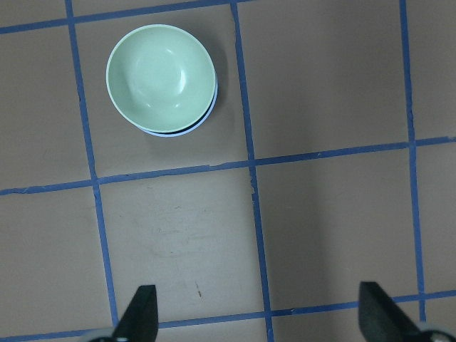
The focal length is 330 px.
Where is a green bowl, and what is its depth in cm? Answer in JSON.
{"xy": [160, 75], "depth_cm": 47.6}
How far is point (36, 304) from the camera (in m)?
0.526
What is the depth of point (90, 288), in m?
0.522
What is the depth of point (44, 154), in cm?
50.7
